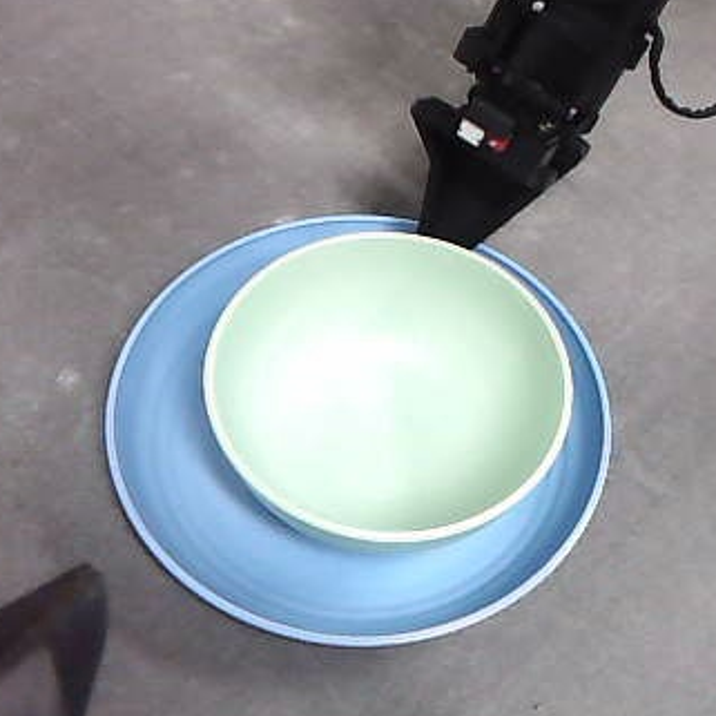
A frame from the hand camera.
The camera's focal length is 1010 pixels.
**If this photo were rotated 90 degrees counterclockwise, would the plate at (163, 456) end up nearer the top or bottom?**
Bottom.

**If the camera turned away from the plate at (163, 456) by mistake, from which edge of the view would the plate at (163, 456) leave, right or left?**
Left.

